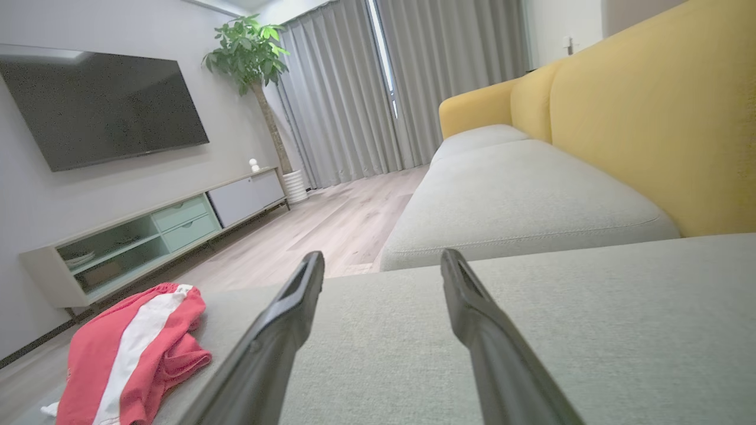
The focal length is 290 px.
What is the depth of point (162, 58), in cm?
235.5
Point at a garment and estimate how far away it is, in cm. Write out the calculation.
Position in the image: (134, 355)
Edge pixels: (69, 353), (209, 353)
Apparent size = 209 − 69 = 140 px
Physical size ≈ 16.3 cm
Depth = focal length × physical size / apparent size = 290 × 16.3 / 140 = 33.8 cm
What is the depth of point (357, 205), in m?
2.551
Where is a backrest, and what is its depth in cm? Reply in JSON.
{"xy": [652, 111], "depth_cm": 54.5}
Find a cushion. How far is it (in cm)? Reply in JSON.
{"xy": [515, 199], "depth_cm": 63.2}
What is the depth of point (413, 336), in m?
0.293
